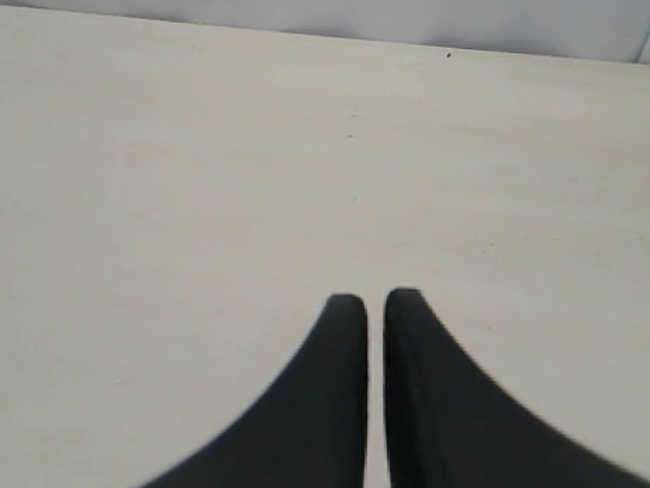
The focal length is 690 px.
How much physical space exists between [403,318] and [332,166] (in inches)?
15.47

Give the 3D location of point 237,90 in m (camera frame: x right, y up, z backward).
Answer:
(-0.073, 0.127, -0.569)

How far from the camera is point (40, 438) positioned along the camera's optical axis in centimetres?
31.8

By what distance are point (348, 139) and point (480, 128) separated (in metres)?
0.113

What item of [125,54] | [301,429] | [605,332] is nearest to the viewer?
[301,429]

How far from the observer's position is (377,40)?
66.5 cm

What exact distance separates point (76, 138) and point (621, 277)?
379 mm

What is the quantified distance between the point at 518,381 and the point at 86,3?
1.731 ft

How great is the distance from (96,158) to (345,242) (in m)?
0.185

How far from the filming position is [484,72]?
2.084 ft

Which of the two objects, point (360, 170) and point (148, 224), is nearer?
point (148, 224)

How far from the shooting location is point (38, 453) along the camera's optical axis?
0.312 meters

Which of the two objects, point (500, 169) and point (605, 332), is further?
point (500, 169)

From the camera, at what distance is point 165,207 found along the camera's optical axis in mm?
445

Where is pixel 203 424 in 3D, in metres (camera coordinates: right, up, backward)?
(-0.055, -0.082, -0.330)

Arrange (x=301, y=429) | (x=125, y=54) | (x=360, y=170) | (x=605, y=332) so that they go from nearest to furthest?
(x=301, y=429), (x=605, y=332), (x=360, y=170), (x=125, y=54)

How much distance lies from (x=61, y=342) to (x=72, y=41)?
352 millimetres

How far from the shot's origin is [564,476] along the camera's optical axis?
0.067 meters

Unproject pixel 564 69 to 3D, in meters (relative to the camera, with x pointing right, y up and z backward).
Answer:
(0.233, 0.169, -0.656)

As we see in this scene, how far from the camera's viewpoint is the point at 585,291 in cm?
42.2

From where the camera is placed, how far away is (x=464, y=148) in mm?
527

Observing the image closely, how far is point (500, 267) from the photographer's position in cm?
43.0
